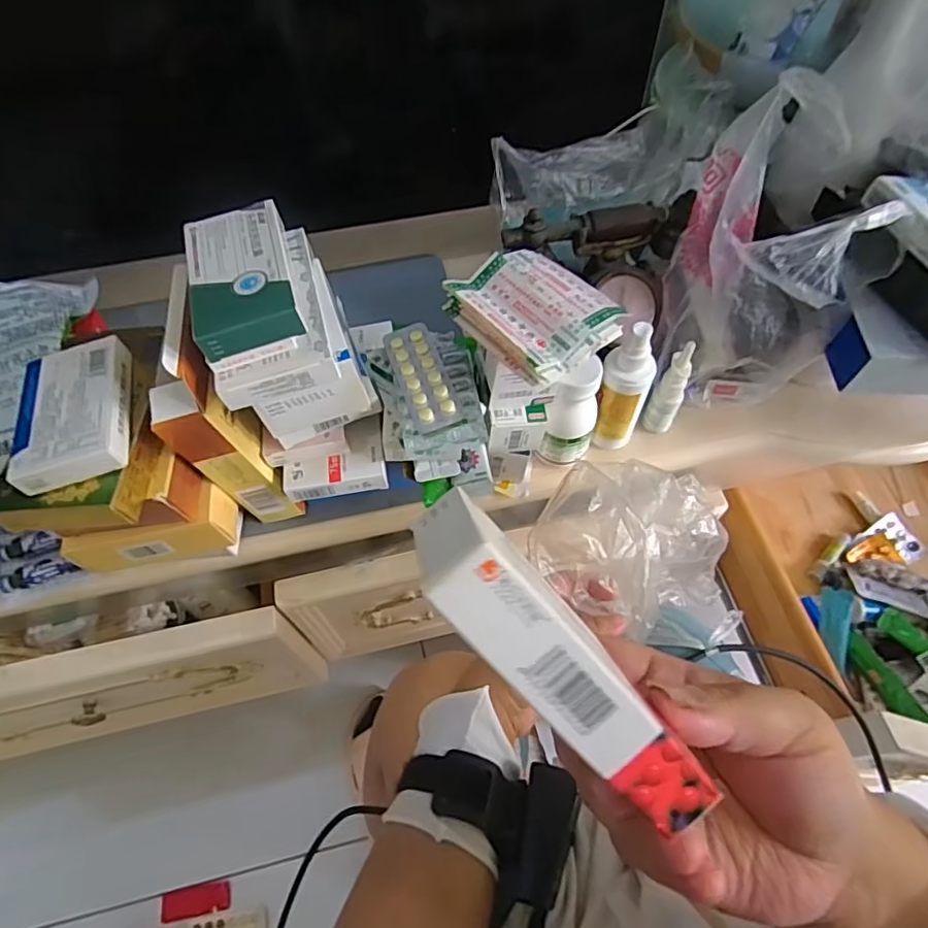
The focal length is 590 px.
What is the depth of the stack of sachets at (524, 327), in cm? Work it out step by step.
Edge pixels: (444, 283), (626, 317)
True size: about 11.5 cm
Size in pixels = sqrt((626 - 444)^2 + (317 - 283)^2) = 185 px
Depth = focal length * true size / size in pixels = 590 * 11.5 / 185 = 36.7 cm
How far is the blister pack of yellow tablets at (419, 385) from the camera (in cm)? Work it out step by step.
Edge pixels: (403, 328), (441, 429)
True size: about 7.8 cm
Size in pixels = sqrt((441 - 403)^2 + (429 - 328)^2) = 108 px
Depth = focal length * true size / size in pixels = 590 * 7.8 / 108 = 42.6 cm
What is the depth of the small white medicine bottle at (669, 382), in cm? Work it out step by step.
Edge pixels: (690, 341), (653, 433)
True size: about 8.4 cm
Size in pixels = sqrt((690 - 653)^2 + (433 - 341)^2) = 99 px
Depth = focal length * true size / size in pixels = 590 * 8.4 / 99 = 50.1 cm
